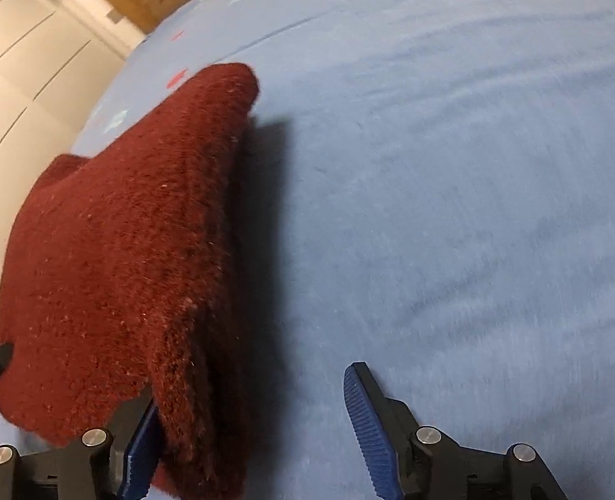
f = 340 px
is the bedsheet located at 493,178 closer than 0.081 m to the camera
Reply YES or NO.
NO
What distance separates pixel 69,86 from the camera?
Roughly 1.114 m from the viewpoint.
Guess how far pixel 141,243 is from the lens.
Close to 0.120 m.
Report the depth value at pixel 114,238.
That's 0.128 m.
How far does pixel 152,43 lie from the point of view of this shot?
0.885 m, roughly.
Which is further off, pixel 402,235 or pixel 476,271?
Pixel 402,235, by depth.
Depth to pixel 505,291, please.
0.102 m.
